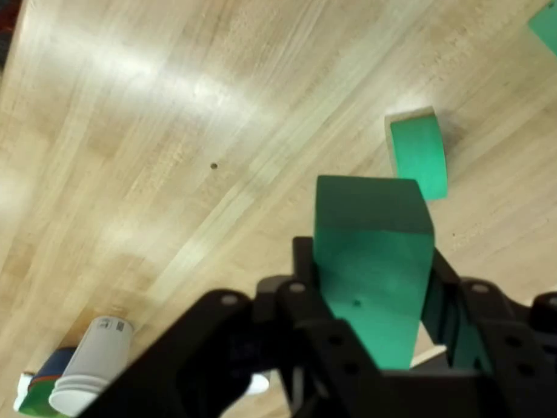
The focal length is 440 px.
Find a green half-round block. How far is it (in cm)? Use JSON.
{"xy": [420, 157], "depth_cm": 35.1}
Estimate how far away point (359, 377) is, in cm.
8.4
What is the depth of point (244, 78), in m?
0.351
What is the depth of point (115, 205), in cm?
45.3
